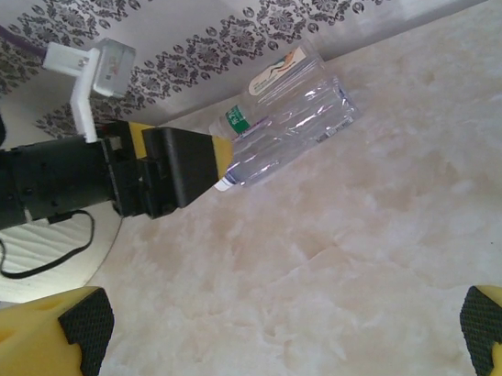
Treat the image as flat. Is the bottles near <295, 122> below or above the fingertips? Above
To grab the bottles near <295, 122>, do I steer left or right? Right
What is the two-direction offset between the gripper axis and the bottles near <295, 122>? 0.4 inches right; 2.0 inches down
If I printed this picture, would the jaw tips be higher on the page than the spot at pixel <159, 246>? No
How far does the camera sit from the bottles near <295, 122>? About 15.2 inches
